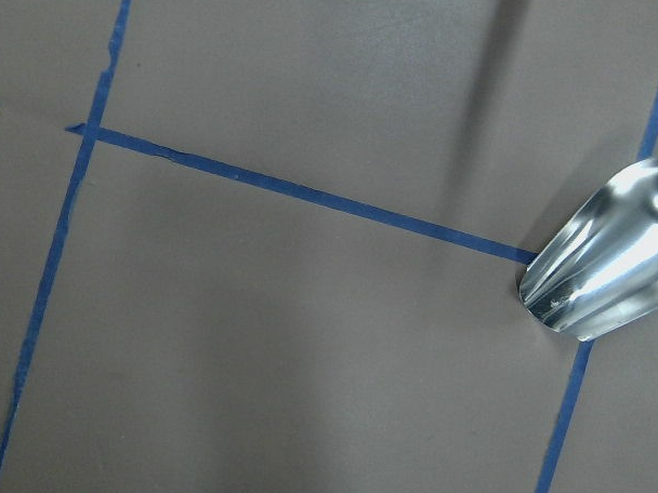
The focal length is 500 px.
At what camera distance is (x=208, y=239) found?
0.377 metres

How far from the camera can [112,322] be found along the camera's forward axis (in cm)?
37.9

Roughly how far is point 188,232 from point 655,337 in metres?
0.361

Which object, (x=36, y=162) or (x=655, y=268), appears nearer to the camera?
(x=655, y=268)

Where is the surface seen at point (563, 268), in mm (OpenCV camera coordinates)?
(167, 16, 355)

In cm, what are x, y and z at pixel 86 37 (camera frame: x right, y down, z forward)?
(-18.1, -15.6, 37.4)

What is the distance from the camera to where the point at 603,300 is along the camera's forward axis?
353 mm

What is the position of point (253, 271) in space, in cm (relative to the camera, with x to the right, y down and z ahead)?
(-5.7, 1.9, 37.7)

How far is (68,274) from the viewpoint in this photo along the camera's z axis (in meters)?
0.379

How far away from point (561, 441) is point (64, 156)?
0.432m

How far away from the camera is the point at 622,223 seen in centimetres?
34.7

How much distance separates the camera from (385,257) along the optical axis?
375 mm

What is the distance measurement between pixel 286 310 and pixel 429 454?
15.4 centimetres

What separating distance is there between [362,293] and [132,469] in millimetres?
220

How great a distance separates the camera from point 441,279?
1.231 feet

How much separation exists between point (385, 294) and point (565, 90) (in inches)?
8.00

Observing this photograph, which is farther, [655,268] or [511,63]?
[511,63]

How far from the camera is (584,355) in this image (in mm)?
375

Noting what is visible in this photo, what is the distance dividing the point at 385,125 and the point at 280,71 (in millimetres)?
88

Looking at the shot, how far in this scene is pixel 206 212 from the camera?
0.377m
